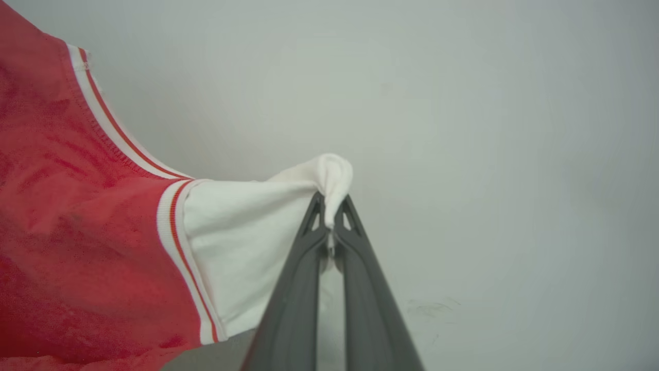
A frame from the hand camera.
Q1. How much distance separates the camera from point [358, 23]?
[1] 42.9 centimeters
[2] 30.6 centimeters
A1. 2

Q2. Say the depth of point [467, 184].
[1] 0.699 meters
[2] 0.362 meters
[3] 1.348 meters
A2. 2

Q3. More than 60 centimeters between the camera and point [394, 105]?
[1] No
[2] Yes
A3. 1

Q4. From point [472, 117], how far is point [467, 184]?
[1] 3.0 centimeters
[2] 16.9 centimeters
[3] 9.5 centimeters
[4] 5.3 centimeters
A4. 3

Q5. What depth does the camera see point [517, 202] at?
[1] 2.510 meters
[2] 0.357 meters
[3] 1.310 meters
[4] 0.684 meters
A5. 2

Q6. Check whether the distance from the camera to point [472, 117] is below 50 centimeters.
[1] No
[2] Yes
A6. 2

